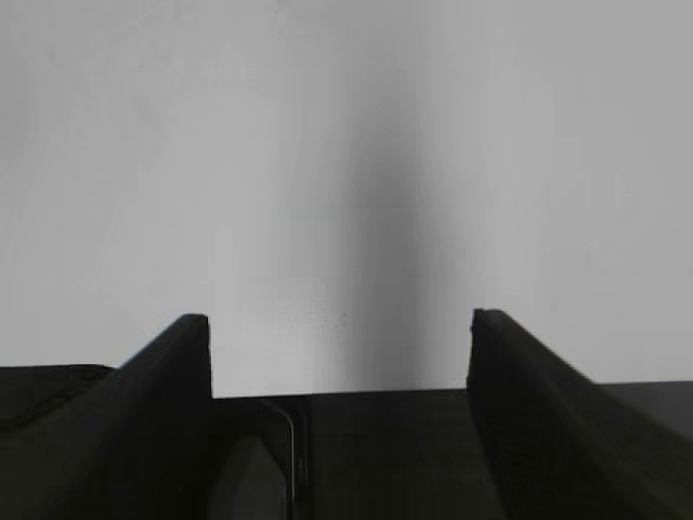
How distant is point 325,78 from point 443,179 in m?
0.105

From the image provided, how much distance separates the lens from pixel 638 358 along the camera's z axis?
354mm

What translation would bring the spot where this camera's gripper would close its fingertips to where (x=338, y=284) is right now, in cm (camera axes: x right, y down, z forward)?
(-0.6, 0.4, 22.7)

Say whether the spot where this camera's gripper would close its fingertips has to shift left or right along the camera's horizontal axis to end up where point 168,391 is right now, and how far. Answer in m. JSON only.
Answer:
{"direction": "left", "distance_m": 0.031}

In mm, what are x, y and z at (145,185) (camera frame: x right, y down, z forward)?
(-132, -35, 347)

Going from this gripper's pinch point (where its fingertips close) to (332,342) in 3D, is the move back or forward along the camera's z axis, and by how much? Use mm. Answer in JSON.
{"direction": "forward", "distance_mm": 224}

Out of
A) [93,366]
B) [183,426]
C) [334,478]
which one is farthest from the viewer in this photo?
[334,478]

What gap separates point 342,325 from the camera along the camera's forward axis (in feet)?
1.135

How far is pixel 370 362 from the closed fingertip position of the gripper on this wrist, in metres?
0.231

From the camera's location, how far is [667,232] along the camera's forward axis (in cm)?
36.1

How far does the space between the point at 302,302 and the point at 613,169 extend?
0.747 ft

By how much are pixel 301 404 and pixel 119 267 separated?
2.746 feet

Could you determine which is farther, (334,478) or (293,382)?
(334,478)

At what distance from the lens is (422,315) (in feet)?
1.145

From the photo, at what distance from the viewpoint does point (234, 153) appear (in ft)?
1.155

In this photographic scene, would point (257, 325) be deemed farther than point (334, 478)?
No

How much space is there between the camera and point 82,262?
0.341 m

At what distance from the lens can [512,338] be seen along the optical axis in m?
0.102

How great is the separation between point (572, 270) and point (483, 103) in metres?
0.127

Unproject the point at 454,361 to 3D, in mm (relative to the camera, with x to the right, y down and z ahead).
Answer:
(69, 79, 348)

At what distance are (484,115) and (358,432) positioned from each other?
927 millimetres

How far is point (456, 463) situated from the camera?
3.772 feet

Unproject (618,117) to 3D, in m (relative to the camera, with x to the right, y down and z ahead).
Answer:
(0.184, -0.084, 0.366)

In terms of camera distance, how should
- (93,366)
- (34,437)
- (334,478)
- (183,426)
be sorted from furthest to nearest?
1. (334,478)
2. (93,366)
3. (183,426)
4. (34,437)

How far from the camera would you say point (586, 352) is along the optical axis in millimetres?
352

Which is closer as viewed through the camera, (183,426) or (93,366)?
(183,426)

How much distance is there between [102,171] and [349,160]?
0.527 ft
